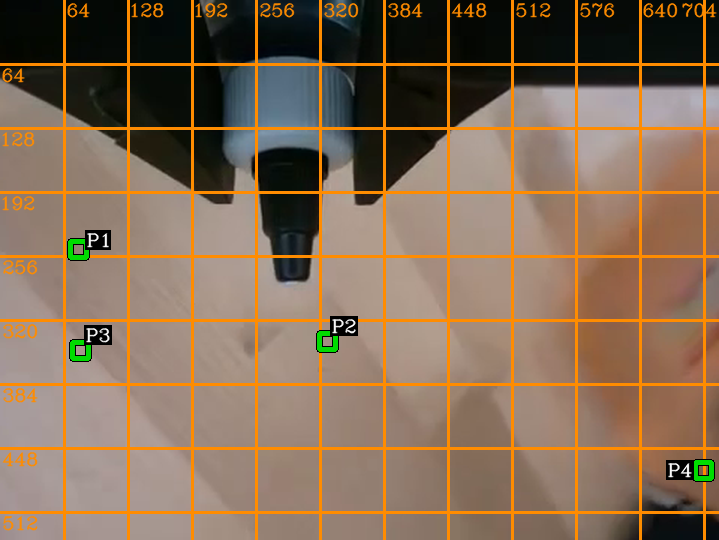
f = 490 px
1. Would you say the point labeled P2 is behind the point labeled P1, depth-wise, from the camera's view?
yes
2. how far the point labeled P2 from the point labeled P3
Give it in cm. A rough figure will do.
11 centimetres
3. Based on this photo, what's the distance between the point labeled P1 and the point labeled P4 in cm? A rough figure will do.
38 centimetres
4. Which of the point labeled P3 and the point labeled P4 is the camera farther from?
the point labeled P4
